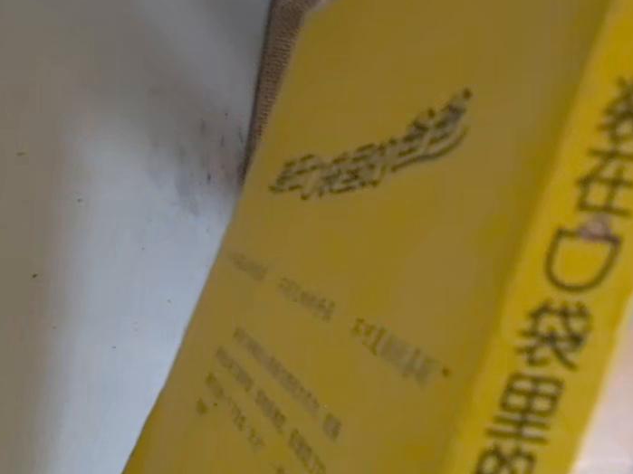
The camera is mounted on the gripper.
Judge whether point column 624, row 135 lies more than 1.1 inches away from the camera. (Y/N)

Y.

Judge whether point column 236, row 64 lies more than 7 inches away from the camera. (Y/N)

Y.

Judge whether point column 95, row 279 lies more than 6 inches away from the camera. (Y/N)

Y.

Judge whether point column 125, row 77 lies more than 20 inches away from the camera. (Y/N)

N.

